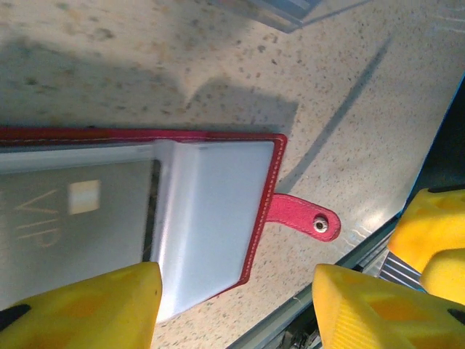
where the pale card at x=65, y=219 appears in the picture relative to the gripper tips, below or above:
Above.
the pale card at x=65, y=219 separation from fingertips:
5.8 cm.
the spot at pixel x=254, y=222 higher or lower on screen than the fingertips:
Higher.
